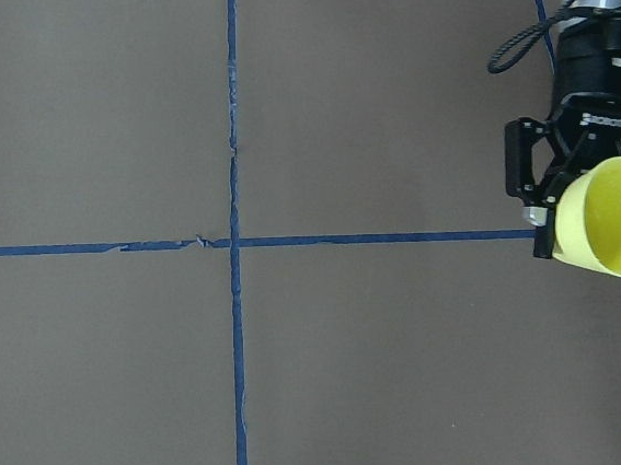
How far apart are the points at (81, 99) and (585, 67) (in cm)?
57.1
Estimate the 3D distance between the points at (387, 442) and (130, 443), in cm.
25.5
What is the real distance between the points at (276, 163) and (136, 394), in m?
0.293
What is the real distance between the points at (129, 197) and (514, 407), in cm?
46.7
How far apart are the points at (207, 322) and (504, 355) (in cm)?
31.5
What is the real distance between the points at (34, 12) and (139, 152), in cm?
23.8
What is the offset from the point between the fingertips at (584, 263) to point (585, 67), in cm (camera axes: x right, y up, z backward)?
-0.4, 14.9, 1.1
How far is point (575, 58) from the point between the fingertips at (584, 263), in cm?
15.7
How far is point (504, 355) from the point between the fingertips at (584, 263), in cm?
25.3
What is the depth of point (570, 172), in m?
0.568
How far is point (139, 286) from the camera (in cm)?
81.1
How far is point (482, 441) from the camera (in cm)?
75.9
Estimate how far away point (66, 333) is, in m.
0.787
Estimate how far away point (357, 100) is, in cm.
91.7
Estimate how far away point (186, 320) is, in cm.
79.7
